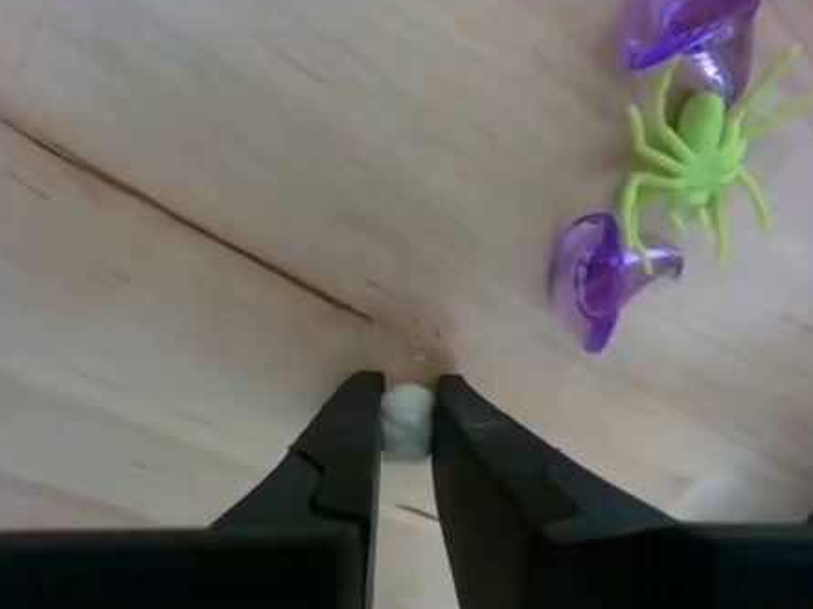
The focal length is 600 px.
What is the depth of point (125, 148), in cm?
8.1
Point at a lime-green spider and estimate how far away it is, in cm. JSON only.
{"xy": [688, 155], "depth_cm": 8.8}
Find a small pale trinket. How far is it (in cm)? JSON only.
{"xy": [407, 407], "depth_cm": 10.2}
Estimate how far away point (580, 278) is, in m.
0.098
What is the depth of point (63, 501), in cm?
11.2
